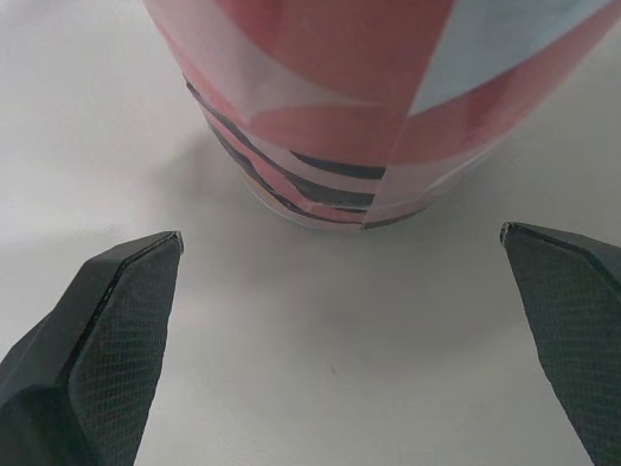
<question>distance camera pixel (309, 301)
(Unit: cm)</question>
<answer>11.3 cm</answer>
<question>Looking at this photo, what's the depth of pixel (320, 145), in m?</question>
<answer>0.072 m</answer>
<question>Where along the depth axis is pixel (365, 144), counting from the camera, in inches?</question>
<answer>2.8 in</answer>
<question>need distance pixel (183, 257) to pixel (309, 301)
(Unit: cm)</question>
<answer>3.4 cm</answer>
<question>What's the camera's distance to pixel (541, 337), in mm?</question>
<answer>88 mm</answer>
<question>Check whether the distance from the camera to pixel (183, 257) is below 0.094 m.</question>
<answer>no</answer>
